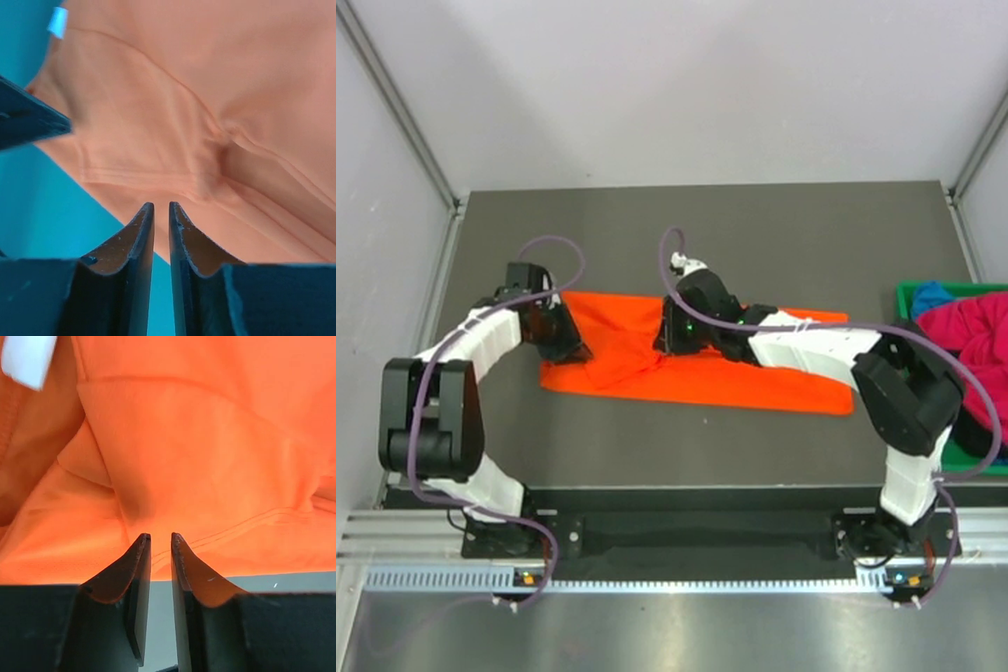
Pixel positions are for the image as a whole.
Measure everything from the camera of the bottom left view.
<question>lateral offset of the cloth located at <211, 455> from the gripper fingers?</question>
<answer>1.1 in to the right</answer>
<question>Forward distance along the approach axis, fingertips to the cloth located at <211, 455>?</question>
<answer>1.5 in</answer>
